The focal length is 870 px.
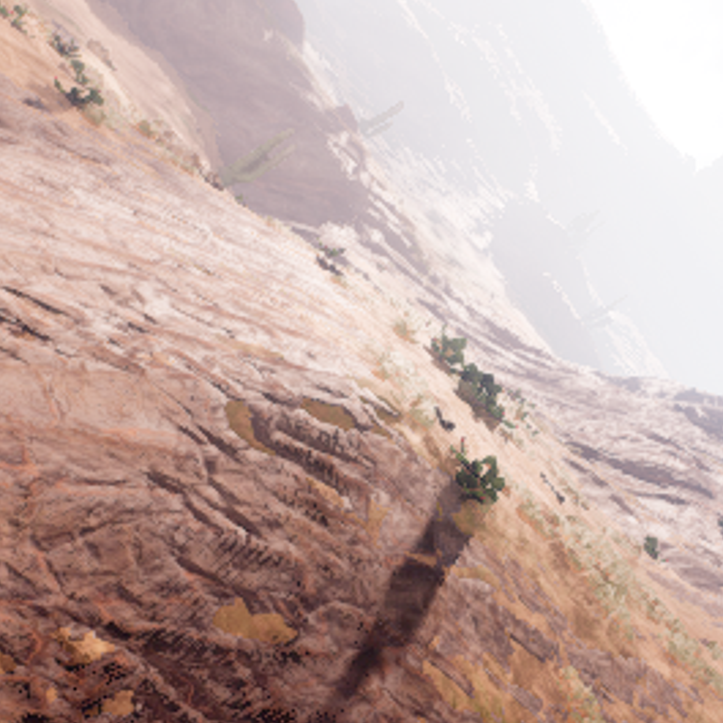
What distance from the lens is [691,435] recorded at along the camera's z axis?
43.6 metres

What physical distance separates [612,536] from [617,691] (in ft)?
20.7

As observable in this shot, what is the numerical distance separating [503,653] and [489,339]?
151 feet

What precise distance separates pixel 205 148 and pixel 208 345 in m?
45.9

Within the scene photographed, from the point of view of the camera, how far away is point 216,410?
7.47m

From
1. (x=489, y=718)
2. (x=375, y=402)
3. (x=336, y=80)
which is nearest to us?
(x=489, y=718)

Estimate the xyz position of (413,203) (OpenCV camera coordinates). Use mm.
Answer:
(4929, -12631, 73466)

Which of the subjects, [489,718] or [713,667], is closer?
[489,718]

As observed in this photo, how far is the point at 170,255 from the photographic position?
982 centimetres

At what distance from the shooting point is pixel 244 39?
6185 centimetres

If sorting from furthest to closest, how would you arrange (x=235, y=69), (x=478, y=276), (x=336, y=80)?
(x=336, y=80) > (x=478, y=276) > (x=235, y=69)

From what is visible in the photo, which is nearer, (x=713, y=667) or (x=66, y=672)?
(x=66, y=672)

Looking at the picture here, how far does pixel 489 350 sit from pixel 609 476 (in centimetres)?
2436

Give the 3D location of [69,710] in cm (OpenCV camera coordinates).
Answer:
(-157, 197, 508)

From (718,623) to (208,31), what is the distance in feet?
180

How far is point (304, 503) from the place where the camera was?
7.19 meters

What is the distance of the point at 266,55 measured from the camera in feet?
205

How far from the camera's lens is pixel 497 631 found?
7.77m

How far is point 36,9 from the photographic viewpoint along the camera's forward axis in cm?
4079

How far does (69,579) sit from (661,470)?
2682cm

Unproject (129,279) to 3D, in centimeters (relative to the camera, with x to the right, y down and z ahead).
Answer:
(-202, -70, 870)

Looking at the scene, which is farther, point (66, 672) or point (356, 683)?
point (356, 683)

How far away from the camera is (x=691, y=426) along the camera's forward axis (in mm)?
45840
